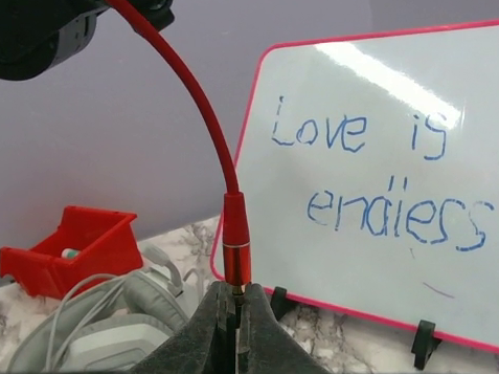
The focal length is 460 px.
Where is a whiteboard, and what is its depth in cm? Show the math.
Location: (465, 155)
Edge pixels: (437, 329), (485, 23)
Apparent size = sqrt((485 - 437)^2 + (329 - 23)^2) = 310 px
Actual size ≈ 28.9 cm
Depth = focal length * actual size / apparent size = 460 * 28.9 / 310 = 42.9 cm
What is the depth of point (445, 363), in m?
0.40
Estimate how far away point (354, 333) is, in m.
0.46
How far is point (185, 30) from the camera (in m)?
0.65
